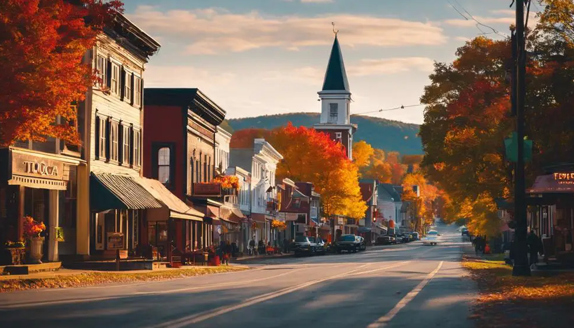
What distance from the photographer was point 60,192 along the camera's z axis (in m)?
42.9

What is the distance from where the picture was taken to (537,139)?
46457mm

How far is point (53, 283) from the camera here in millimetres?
30689

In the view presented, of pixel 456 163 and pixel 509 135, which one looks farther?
pixel 456 163

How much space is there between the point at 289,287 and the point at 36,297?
7.62 m

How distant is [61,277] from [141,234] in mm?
21445

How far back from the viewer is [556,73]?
145ft

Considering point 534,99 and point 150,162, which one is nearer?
point 534,99

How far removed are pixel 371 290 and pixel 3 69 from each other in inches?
520

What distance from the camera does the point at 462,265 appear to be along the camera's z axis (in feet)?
172

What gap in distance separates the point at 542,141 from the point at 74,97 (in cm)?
2206

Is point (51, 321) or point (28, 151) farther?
point (28, 151)

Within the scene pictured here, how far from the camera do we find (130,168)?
170 feet

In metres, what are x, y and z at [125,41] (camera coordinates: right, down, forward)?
(-7.77, -5.87, 48.68)

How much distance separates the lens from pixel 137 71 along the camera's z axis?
2079 inches

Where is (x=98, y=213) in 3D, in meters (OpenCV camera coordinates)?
(-8.57, 2.25, 46.16)

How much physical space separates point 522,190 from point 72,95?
595 inches

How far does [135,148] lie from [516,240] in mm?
25791

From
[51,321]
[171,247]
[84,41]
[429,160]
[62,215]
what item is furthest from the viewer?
[429,160]

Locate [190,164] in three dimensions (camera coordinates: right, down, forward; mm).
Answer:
(-6132, 37, 64320)

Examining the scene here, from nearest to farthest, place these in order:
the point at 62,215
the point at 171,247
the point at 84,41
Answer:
1. the point at 84,41
2. the point at 62,215
3. the point at 171,247

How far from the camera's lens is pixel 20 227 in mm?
36538

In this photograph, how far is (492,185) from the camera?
55.3 meters
